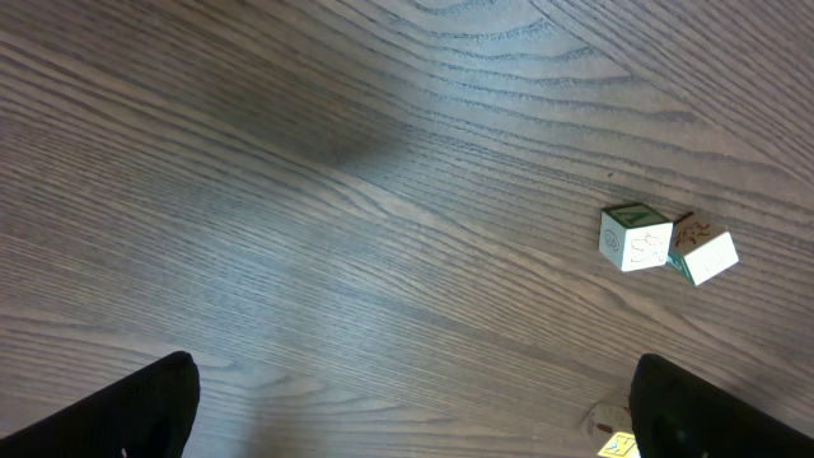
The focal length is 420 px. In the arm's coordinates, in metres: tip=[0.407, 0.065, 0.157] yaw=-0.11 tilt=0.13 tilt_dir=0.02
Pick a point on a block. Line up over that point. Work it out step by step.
Block: pixel (637, 229)
Where the gripper would land: (373, 169)
Gap right in the picture ≈ 0.155 m
Gap up in the picture ≈ -0.032 m
Picture right, in the arm's axes = (cos(yaw), sin(yaw)) = (cos(-0.11), sin(-0.11)) = (0.994, -0.110)
Picture up, in the arm's axes = (-sin(yaw), cos(yaw)) = (0.110, 0.994)
Move = gap right × picture right + gap up × picture up = 0.155 × (0.994, -0.110) + (-0.032) × (0.110, 0.994) = (0.151, -0.049) m
Goal = tip + move = (0.407, 0.065) + (0.151, -0.049) = (0.558, 0.016) m
Length of the move = √(0.151² + (-0.049)²) = 0.159 m
Lined up already (within 0.02 m)? 0.159 ≥ 0.02, so no
